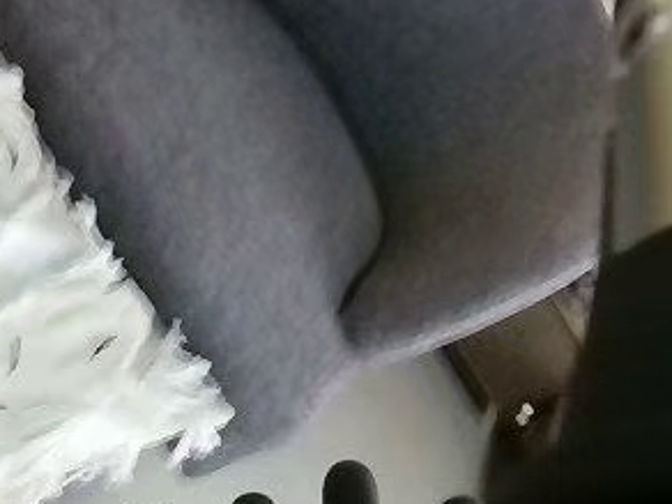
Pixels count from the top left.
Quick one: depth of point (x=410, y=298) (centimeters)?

76.8 cm

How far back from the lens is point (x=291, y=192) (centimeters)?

80.2 cm

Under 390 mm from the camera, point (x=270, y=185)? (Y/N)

N

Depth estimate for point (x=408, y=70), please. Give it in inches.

43.3 in

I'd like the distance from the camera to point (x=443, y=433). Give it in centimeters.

179.7 cm

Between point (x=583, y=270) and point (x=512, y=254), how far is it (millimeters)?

86 mm

